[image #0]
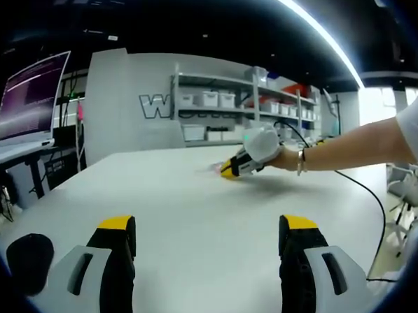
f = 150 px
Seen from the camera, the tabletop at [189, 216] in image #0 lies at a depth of 22 centimeters.
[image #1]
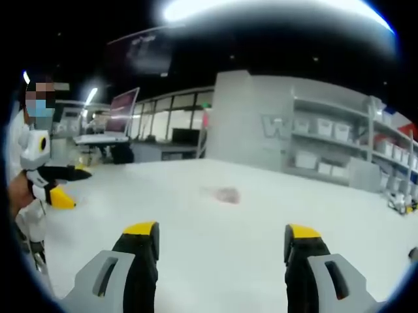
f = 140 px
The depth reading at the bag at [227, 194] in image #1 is 39 centimeters.
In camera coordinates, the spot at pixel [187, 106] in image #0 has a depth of 233 centimeters.
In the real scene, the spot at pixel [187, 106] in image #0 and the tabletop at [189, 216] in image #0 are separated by 233 centimeters, point to point.
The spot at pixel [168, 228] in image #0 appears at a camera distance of 18 centimeters.
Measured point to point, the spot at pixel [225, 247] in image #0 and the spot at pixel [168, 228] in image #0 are 8 centimeters apart.
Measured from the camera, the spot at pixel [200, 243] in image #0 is 16 centimeters away.
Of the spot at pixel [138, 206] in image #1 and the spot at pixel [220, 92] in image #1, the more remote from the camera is the spot at pixel [220, 92] in image #1.
